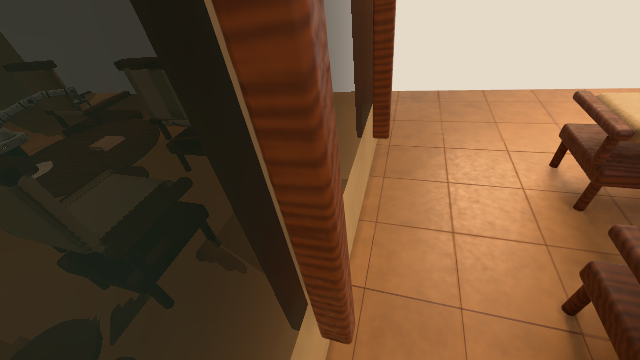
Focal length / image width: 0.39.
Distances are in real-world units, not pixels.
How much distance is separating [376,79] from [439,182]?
124.8cm

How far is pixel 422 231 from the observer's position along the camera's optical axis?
2085 millimetres

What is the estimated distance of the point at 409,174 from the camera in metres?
2.63

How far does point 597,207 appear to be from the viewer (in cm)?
204.7

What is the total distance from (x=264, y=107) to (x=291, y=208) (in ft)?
0.74

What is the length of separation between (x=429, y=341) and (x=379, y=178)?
1481 millimetres

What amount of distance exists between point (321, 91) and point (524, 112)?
388.9 centimetres

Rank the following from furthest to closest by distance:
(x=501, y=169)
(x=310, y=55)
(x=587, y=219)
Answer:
(x=501, y=169) → (x=587, y=219) → (x=310, y=55)

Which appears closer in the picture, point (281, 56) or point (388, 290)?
point (281, 56)

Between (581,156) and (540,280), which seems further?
(581,156)

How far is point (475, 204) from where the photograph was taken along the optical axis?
7.303 ft

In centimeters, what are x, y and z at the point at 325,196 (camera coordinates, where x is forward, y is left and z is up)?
(49.5, -1.0, -3.1)

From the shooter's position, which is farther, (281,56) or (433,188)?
(433,188)

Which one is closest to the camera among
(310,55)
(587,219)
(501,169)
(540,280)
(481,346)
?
(310,55)

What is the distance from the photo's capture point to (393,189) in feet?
8.18

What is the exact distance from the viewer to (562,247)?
1.83m

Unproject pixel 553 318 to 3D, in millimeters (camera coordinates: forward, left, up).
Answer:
(1511, -1356, -804)

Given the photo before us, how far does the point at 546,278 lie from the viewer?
1.69m

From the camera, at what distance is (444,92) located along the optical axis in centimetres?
395.3

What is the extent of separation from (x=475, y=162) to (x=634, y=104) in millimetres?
1087

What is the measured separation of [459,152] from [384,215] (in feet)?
4.06

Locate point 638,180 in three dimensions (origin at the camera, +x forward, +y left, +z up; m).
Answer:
(1.734, -2.124, -0.003)

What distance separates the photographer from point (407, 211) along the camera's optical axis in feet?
7.42
